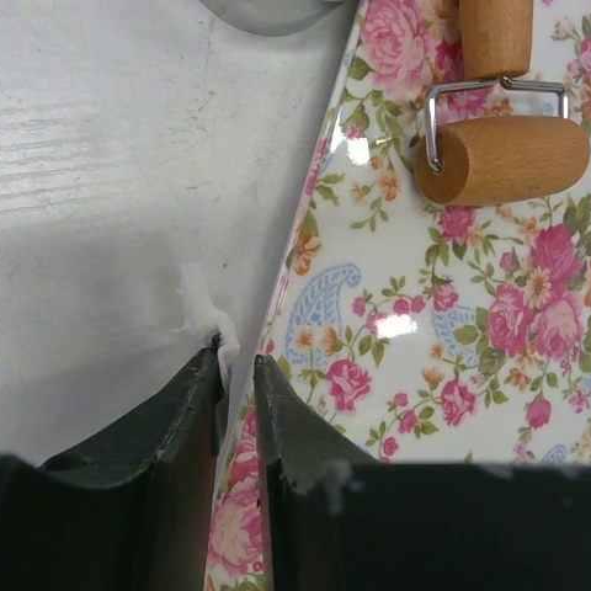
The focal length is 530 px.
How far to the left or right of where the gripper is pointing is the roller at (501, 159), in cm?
Right 8.5 cm.
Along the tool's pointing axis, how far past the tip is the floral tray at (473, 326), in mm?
About 47 mm.
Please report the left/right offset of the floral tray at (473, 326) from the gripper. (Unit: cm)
Right 9.3 cm.
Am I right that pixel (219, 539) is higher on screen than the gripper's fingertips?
No.
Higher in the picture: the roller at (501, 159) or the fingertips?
The roller at (501, 159).
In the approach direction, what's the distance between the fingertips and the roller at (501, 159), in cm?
About 6.4 cm.
